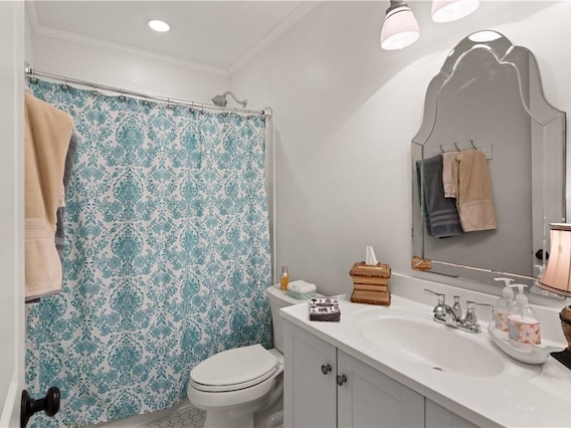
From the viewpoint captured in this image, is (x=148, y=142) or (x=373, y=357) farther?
(x=148, y=142)

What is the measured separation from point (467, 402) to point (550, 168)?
77 centimetres

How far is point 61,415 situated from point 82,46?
7.80 feet

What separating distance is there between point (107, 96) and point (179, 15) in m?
0.76

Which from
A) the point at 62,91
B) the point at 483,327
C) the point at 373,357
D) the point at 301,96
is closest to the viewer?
the point at 373,357

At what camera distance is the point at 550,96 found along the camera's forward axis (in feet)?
3.33

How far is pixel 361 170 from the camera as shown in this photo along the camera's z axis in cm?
164

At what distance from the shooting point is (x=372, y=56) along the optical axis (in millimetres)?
1575

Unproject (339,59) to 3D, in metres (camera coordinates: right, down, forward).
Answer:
(0.29, -0.84, 1.76)

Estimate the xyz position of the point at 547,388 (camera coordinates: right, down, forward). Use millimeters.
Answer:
(628, 419, 772)

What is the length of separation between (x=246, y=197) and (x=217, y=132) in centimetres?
47

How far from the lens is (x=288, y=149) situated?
2.18 meters

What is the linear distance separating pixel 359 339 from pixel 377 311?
0.27m

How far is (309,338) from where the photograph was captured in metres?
1.22

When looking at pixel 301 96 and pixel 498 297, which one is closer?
pixel 498 297

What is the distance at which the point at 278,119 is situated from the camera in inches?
88.5

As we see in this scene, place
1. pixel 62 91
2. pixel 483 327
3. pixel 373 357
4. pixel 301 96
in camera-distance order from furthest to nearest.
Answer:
1. pixel 301 96
2. pixel 62 91
3. pixel 483 327
4. pixel 373 357

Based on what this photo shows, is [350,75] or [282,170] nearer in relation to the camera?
[350,75]

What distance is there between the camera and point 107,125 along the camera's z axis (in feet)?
5.77

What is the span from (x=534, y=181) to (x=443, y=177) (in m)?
0.31

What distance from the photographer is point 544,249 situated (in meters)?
1.04

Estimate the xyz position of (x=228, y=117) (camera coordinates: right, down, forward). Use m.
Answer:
(-0.38, -0.65, 2.15)

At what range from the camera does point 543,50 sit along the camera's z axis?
1.03m
